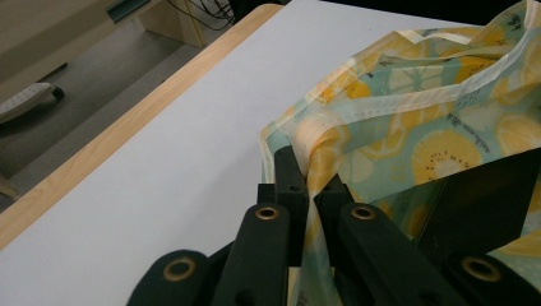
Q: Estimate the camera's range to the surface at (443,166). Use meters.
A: 0.15m
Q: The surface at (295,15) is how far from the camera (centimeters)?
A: 47cm
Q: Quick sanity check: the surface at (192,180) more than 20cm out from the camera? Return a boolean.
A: true
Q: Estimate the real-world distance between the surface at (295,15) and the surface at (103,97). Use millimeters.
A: 1401mm
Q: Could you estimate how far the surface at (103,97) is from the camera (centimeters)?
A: 149cm
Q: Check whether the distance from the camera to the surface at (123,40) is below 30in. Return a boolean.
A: false
